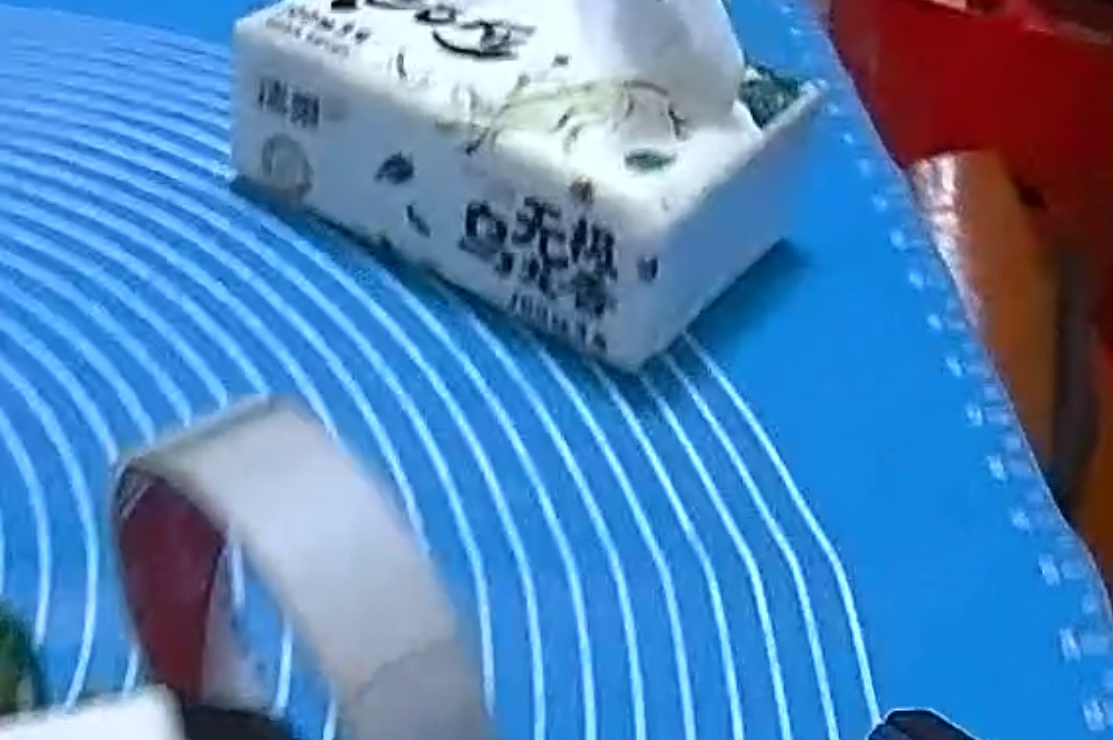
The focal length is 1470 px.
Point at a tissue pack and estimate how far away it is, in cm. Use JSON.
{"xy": [432, 124], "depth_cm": 35.6}
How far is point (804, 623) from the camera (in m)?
0.304
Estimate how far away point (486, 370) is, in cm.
35.9
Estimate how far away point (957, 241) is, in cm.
61.5
